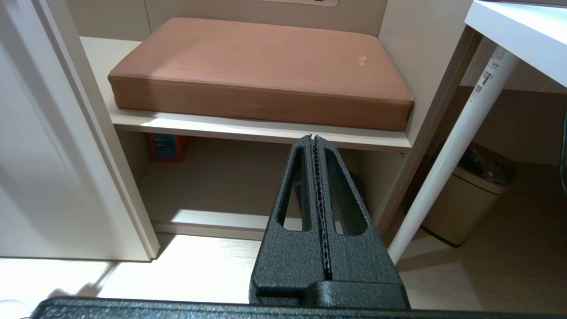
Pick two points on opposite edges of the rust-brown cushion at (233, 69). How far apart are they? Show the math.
True size: about 67.5 cm
Endpoints: (122, 60), (404, 83)
Size in pixels = sqrt((404 - 122)^2 + (83 - 60)^2) = 283 px
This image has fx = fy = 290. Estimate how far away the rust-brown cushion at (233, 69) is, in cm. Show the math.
Distance from the camera = focal length * true size / size in pixels = 290 * 67.5 / 283 = 69.2 cm
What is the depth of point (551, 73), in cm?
30.8
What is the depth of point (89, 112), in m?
0.522
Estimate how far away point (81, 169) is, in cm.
60.3
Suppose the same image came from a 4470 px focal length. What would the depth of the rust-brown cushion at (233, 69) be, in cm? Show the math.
Distance from the camera = focal length * true size / size in pixels = 4470 * 67.5 / 283 = 1066.2 cm
